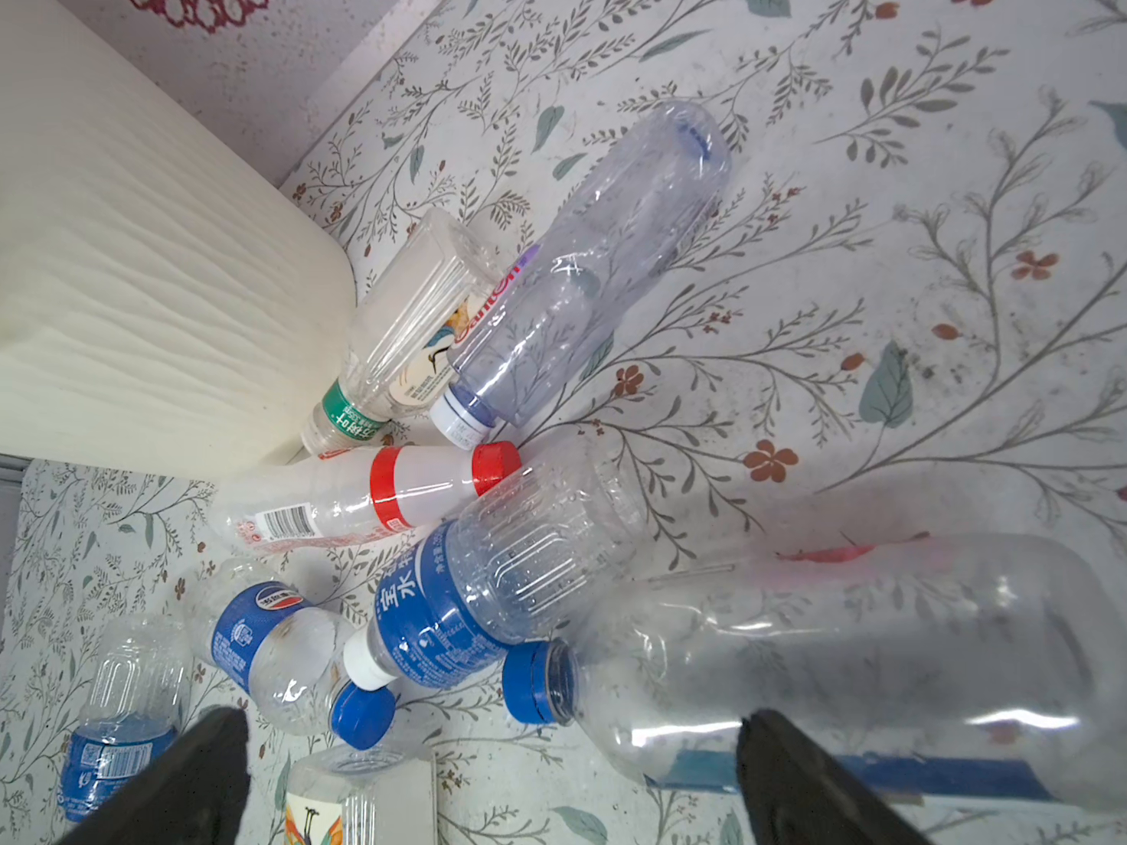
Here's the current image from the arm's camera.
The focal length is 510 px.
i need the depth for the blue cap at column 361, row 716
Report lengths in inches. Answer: 10.2 in.
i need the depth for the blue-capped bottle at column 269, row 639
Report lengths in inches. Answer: 11.1 in.
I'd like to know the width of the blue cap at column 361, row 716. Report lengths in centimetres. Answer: 3.1 cm.
